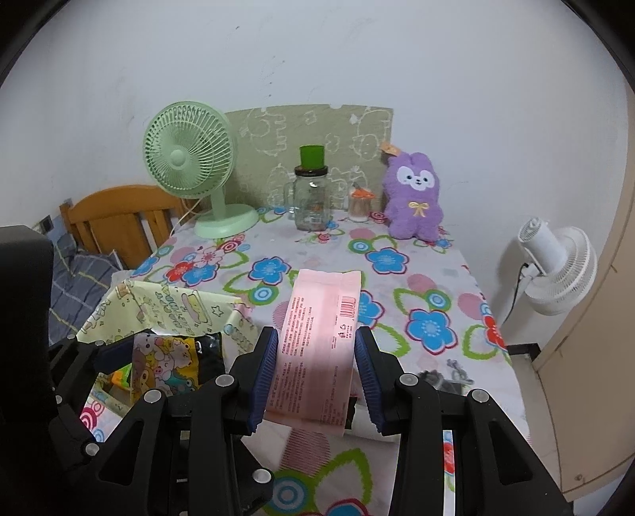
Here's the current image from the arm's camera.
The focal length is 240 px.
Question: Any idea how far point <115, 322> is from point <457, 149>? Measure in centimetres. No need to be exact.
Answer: approx. 79 cm

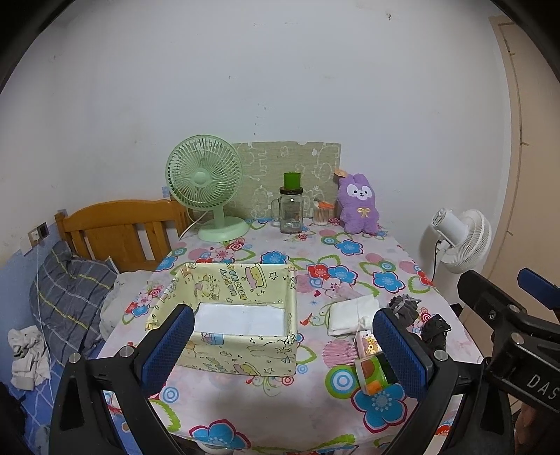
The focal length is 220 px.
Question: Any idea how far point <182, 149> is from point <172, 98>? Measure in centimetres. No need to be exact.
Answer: approx. 34 cm

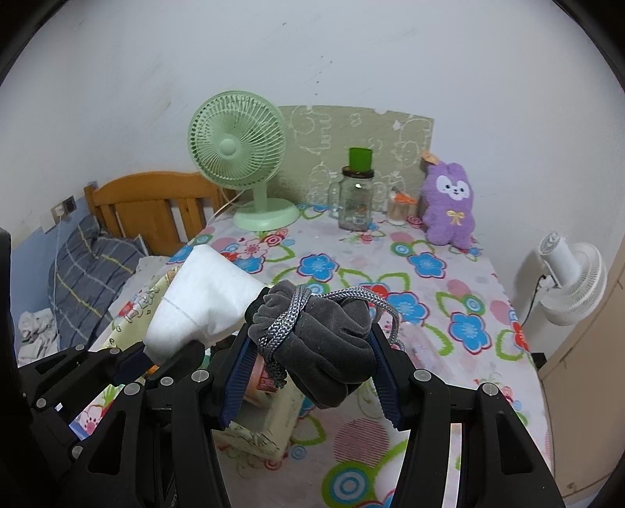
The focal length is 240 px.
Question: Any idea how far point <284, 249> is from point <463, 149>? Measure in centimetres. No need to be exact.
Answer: approx. 53 cm

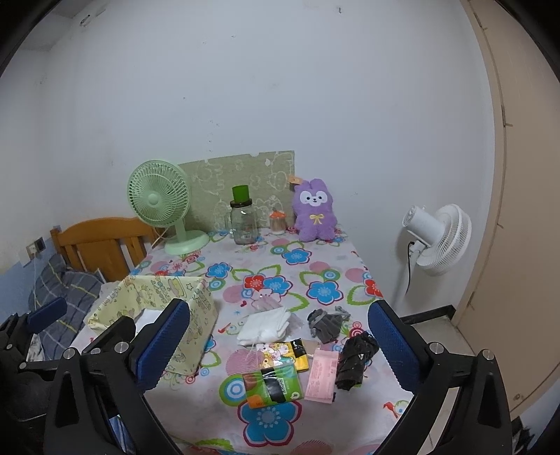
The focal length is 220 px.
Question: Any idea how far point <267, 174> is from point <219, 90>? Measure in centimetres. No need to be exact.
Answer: approx. 37 cm

